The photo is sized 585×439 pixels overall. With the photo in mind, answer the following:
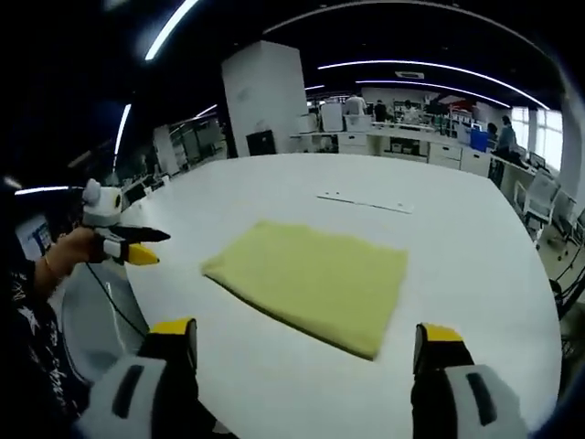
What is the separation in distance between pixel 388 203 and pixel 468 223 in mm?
247

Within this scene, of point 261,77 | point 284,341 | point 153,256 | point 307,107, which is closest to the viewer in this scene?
point 284,341

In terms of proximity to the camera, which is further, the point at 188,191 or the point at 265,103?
the point at 265,103

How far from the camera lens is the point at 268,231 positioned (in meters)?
0.456

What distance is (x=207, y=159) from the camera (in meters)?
5.270

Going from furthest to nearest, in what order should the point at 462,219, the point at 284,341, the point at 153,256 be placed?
the point at 462,219
the point at 153,256
the point at 284,341

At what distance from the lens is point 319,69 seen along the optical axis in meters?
3.986

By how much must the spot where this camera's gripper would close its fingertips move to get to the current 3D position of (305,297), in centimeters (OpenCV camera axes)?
(-0.7, 4.3, 16.0)

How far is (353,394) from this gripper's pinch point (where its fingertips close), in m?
0.137

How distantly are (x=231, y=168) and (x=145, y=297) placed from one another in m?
1.069

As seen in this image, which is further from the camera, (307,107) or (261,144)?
(307,107)

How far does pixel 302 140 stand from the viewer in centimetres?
284.6

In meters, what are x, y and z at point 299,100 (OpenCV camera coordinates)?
(-0.058, -2.285, 2.711)

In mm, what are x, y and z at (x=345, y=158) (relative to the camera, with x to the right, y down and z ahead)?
(233, -416, 988)

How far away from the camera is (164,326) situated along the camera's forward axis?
3.06 inches

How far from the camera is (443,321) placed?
20.3 centimetres

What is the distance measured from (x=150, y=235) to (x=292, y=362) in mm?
320

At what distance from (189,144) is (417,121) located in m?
6.913

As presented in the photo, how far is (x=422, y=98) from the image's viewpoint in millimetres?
3832

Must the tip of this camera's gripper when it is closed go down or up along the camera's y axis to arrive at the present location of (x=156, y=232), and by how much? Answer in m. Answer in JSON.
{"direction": "up", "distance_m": 0.058}

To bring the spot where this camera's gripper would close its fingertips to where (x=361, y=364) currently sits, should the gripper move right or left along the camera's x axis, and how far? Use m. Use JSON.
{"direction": "right", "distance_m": 0.060}

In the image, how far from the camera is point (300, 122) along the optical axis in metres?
2.310

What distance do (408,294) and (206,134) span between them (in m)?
6.702

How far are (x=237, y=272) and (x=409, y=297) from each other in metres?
0.309

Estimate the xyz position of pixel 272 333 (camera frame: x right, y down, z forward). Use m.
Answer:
(-0.042, 0.138, 0.242)

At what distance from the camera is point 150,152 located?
412.8cm

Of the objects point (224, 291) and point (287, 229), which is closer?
point (224, 291)
